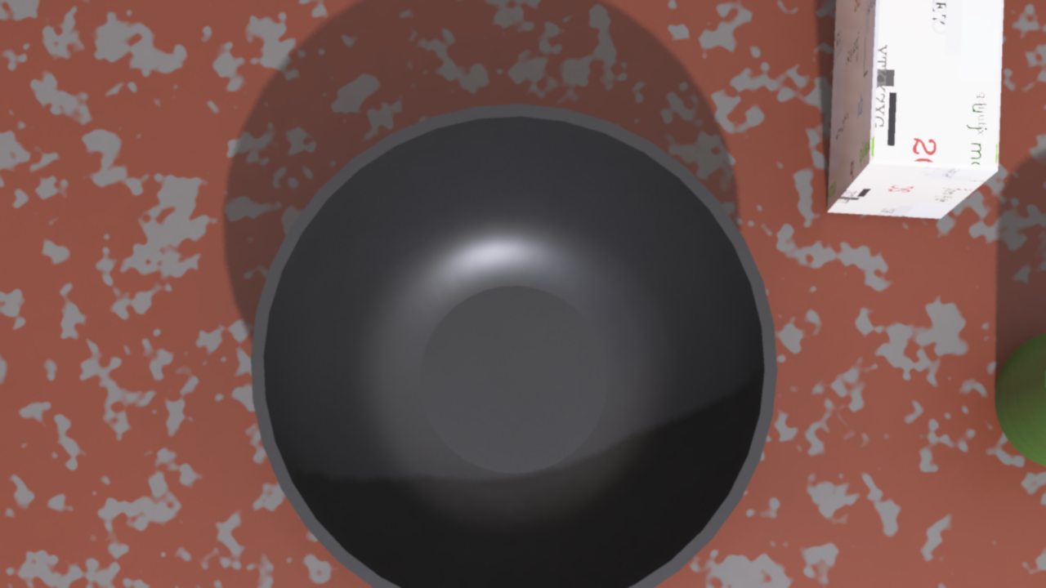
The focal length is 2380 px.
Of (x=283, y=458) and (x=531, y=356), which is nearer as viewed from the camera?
(x=283, y=458)

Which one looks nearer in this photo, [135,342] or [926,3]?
[926,3]

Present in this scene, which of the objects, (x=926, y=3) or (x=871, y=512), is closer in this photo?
(x=926, y=3)

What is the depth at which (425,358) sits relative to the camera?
60.2 centimetres

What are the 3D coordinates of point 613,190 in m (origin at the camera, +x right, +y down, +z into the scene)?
(0.022, -0.025, 0.585)

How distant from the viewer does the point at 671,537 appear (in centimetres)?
56.6

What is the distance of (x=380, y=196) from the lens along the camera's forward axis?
1.902ft

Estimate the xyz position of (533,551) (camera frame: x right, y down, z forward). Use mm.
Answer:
(3, 63, 585)

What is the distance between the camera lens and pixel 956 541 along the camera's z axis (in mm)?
601

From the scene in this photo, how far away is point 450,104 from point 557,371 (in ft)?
0.246

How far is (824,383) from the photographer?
0.606 meters

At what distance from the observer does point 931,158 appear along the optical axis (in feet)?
1.764

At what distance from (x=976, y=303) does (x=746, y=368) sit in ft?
0.248

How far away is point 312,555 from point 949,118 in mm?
193

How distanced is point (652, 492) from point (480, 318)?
6.3 centimetres

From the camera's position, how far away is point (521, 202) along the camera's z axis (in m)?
0.595

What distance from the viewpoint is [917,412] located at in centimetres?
60.5

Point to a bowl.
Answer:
[514, 357]
